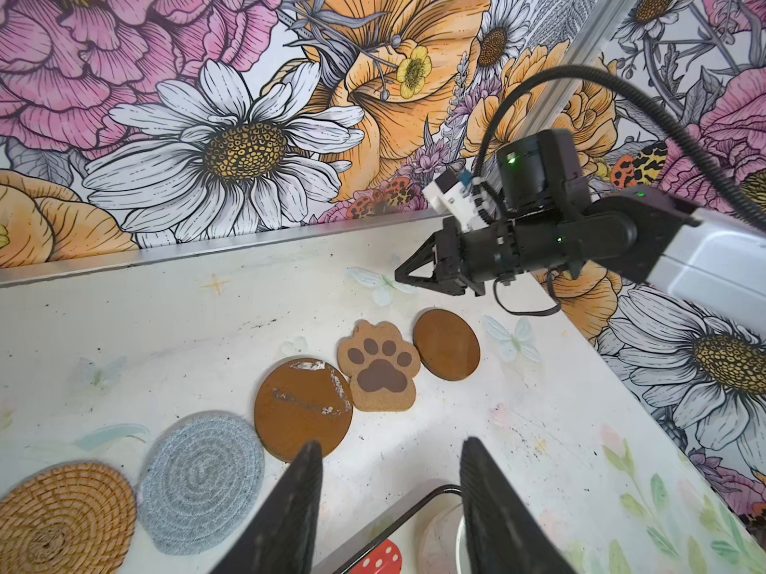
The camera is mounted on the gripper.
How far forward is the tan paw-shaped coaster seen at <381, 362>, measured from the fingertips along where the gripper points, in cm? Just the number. 28.5
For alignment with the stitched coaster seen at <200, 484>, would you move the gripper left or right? left
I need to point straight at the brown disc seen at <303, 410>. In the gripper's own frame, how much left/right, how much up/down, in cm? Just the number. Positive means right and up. -9.9, -20.7
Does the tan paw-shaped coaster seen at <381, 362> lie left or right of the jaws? left
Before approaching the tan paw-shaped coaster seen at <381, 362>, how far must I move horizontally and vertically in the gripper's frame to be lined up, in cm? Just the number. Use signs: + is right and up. -1.3, -21.1
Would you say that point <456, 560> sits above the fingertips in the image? no
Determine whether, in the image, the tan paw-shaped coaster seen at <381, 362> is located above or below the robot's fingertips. above
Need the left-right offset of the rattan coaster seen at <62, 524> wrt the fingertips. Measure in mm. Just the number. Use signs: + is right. -263
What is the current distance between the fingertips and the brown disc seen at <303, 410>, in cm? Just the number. 30.8
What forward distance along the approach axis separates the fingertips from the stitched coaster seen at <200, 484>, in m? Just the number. 0.130
